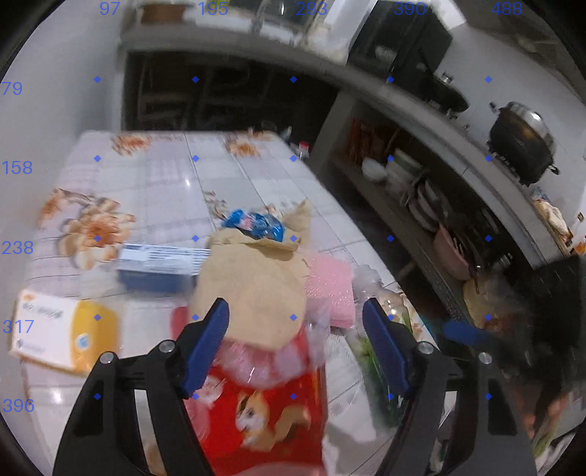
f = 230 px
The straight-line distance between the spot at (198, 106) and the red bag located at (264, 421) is 135.0 cm.
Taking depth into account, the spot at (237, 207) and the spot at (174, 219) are 10.4 cm apart.
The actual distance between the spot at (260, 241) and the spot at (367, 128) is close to 96.3 cm.
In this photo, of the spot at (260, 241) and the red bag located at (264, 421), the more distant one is the spot at (260, 241).
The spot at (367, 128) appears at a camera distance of 91.8 cm.
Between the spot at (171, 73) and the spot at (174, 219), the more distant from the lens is the spot at (171, 73).
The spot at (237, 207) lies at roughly 34.9 cm from the camera.
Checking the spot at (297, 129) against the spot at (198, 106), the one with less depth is the spot at (198, 106).
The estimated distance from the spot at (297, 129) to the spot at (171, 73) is 89.6 cm.
